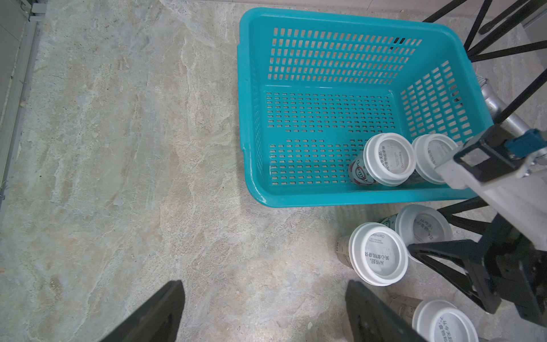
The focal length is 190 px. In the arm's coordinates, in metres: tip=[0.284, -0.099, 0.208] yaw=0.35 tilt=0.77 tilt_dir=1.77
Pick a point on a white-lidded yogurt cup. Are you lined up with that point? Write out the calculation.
White-lidded yogurt cup: pixel (432, 146)
Spot straight below the gripper: (247, 255)
Error right in the image ~ 0.257 m
Error up in the image ~ 0.140 m
Image right, in the arm's axes = (cos(yaw), sin(yaw)) = (cos(0.35), sin(0.35)) = (0.939, 0.343)
Image up, in the arm's axes = (-sin(yaw), cos(yaw)) = (-0.343, 0.939)
Move = error right * image right + error up * image up = 0.257 * (0.939, 0.343) + 0.140 * (-0.343, 0.939) = (0.193, 0.220) m
Goal = tip + move = (0.284, -0.099) + (0.193, 0.220) = (0.477, 0.121) m
Distance to move = sqrt(0.193**2 + 0.220**2) = 0.293 m
Lined up (within 0.02 m)? 0.293 >= 0.02, so no
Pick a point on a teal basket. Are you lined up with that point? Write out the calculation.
Teal basket: pixel (340, 79)
Spot straight below the gripper: (247, 255)
Error right in the image ~ 0.162 m
Error up in the image ~ 0.287 m
Image right, in the arm's axes = (cos(yaw), sin(yaw)) = (cos(0.35), sin(0.35)) = (0.939, 0.343)
Image up, in the arm's axes = (-sin(yaw), cos(yaw)) = (-0.343, 0.939)
Move = error right * image right + error up * image up = 0.162 * (0.939, 0.343) + 0.287 * (-0.343, 0.939) = (0.054, 0.325) m
Goal = tip + move = (0.284, -0.099) + (0.054, 0.325) = (0.338, 0.226) m
Distance to move = sqrt(0.054**2 + 0.325**2) = 0.329 m
Lined up (within 0.02 m)? 0.329 >= 0.02, so no
